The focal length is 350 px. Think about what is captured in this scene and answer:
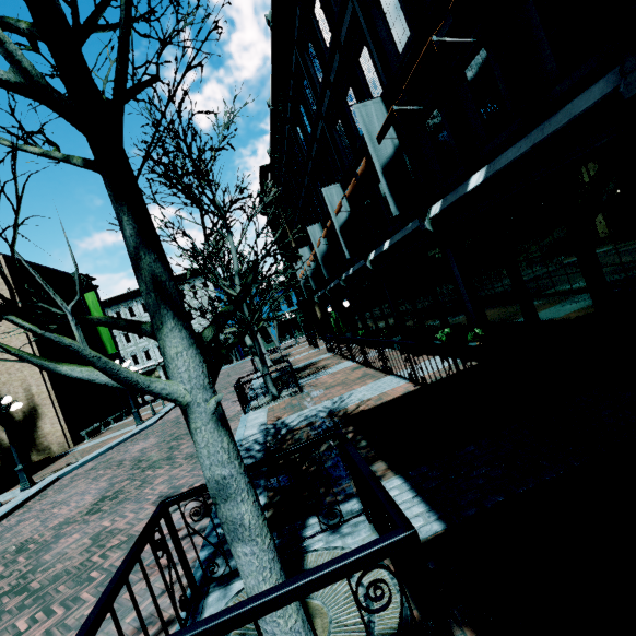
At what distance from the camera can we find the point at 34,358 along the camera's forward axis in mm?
2088

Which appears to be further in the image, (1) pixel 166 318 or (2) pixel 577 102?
(2) pixel 577 102

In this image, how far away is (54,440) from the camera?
19233 millimetres

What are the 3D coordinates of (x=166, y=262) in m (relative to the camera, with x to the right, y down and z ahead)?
(-1.24, -0.45, 2.82)

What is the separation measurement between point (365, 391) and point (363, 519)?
16.9ft

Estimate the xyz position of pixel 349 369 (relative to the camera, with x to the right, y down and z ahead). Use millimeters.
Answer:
(1096, 1897, 12738)

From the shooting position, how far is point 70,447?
19523mm

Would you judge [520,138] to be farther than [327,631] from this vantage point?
Yes

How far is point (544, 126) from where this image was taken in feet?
16.7

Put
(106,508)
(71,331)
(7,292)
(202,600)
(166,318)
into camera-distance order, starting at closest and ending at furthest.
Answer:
1. (166,318)
2. (202,600)
3. (106,508)
4. (7,292)
5. (71,331)

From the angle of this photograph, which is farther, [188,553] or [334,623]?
[188,553]

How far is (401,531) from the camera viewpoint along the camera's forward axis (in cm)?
192

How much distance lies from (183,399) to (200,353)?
0.38m

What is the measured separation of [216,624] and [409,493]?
2.84 metres

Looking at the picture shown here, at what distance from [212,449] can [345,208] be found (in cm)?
1230

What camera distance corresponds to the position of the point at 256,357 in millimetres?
12290

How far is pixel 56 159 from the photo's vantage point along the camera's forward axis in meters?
3.06

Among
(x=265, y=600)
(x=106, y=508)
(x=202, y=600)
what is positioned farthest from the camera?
(x=106, y=508)

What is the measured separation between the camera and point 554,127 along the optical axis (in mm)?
4868

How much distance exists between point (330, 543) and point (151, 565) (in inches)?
112

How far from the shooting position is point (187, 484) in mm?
7347

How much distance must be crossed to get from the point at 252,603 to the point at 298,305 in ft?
120

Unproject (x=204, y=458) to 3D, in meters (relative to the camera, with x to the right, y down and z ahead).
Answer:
(-0.85, 1.05, 2.59)
